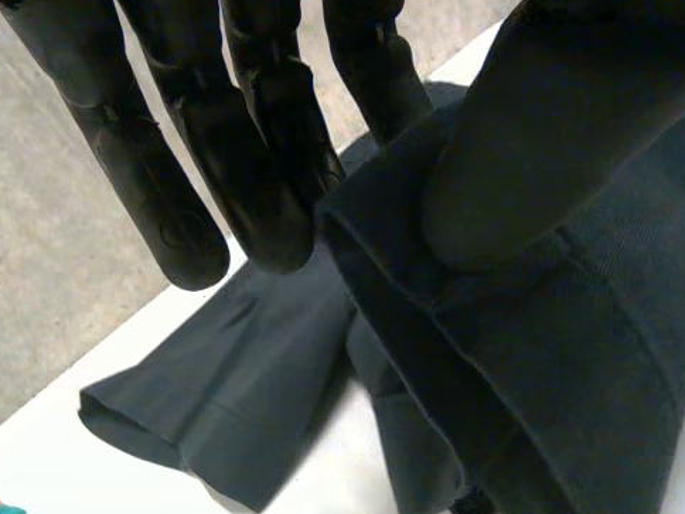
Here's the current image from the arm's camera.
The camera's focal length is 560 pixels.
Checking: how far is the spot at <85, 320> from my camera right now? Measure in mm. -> around 650 mm
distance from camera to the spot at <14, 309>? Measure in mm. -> around 614 mm
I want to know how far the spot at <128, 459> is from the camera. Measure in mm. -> around 354 mm
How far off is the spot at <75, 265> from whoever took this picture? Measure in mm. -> around 643 mm
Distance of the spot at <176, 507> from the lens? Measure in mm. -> around 286 mm
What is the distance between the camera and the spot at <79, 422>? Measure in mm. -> around 456 mm
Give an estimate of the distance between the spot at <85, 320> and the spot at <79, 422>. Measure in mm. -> around 221 mm
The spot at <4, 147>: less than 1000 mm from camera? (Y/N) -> Y
